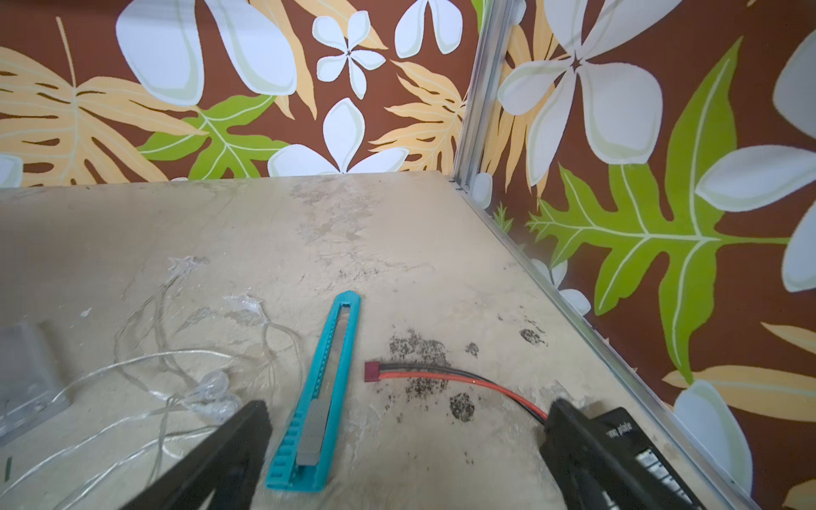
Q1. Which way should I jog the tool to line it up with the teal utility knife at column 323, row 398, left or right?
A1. Left

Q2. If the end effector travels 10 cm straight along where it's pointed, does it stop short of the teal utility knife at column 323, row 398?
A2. No

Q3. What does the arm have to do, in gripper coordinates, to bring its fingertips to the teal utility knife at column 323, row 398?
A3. 5.8 cm left, then 8.1 cm down, then 7.1 cm forward

